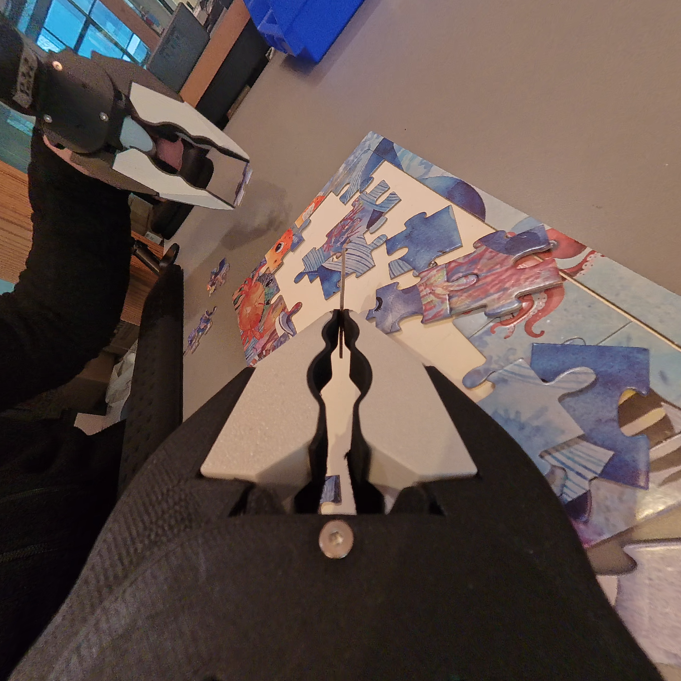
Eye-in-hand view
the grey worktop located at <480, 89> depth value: 19.6 centimetres
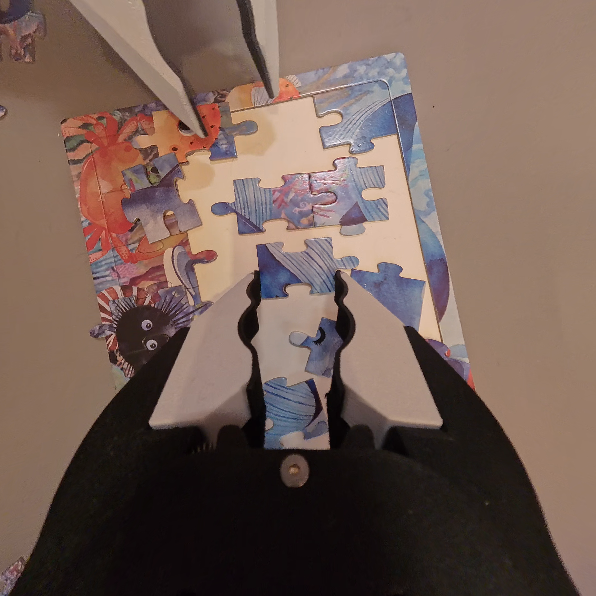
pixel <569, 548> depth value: 15.4 centimetres
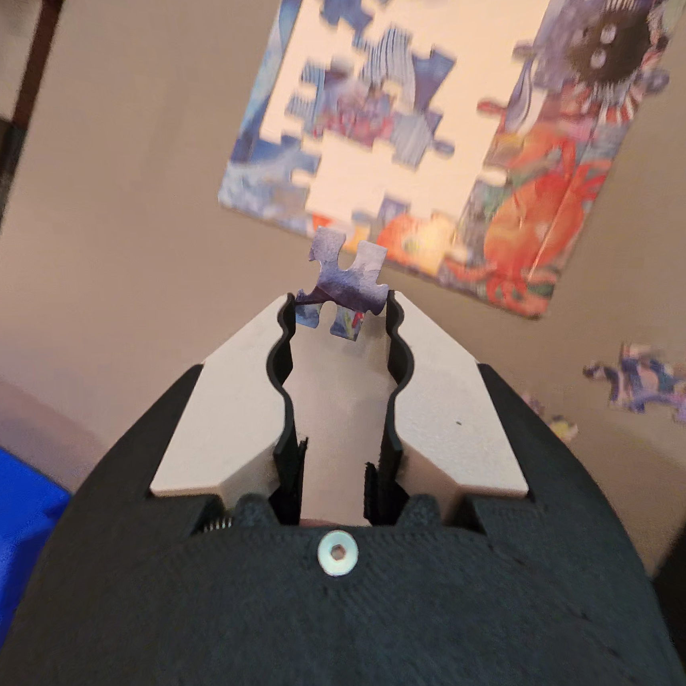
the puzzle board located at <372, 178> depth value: 19.4 centimetres
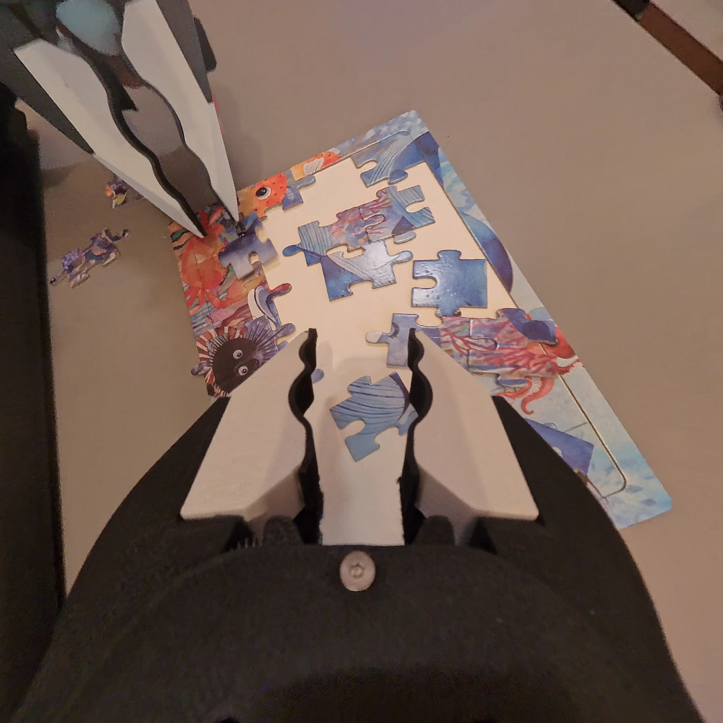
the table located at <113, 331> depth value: 22.9 centimetres
